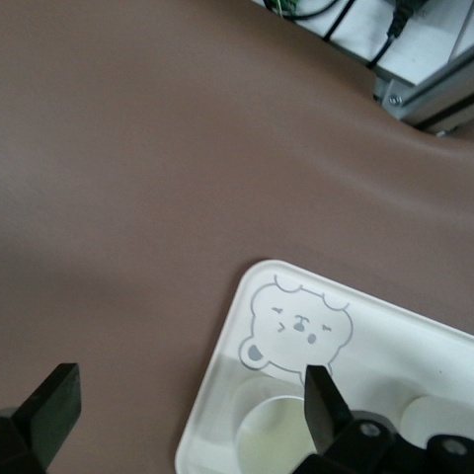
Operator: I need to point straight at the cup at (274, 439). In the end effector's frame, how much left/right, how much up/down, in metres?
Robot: 0.063 metres right, 0.135 metres down
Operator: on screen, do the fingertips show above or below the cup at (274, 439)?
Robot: above
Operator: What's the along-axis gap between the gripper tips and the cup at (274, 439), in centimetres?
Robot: ~17.3 centimetres
